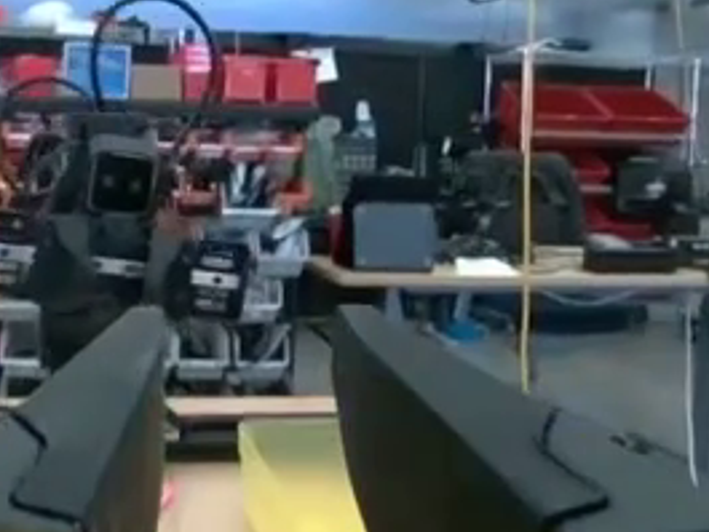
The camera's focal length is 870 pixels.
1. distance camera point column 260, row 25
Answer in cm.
513.2 cm.
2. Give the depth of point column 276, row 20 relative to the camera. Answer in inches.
203.1 in.
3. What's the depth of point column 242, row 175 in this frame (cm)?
233.7 cm.
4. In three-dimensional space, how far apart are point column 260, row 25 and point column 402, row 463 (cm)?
528.7 cm.
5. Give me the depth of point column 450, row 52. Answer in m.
5.413 m.
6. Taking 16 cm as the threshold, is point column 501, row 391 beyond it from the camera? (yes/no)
No.
